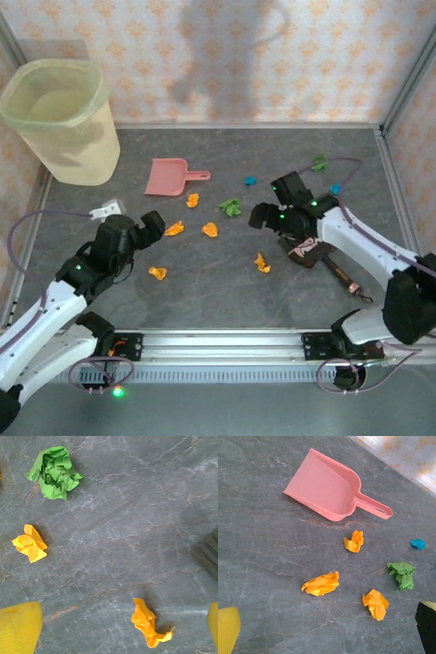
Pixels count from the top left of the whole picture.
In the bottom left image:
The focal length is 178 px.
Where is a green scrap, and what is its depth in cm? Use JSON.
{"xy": [54, 472], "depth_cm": 19.4}
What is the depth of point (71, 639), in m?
0.247
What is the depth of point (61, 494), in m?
0.204
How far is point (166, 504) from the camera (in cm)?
18.0
